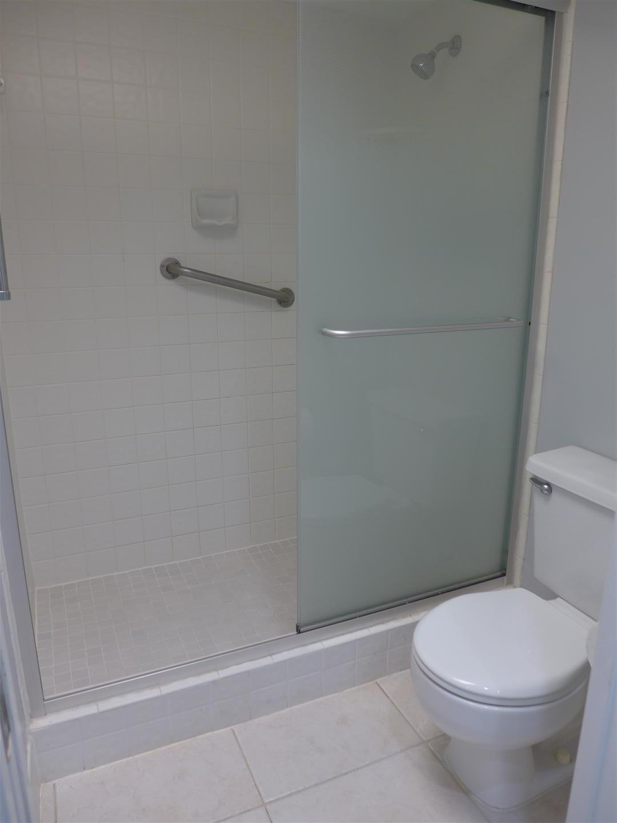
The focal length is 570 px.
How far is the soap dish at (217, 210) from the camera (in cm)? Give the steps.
Edges: (190, 210), (238, 210)
True span: about 17.0 cm
Span in pixels = 238 - 190 = 48 px
Distance = focal length * true span / span in pixels = 570 * 17.0 / 48 = 201.9 cm
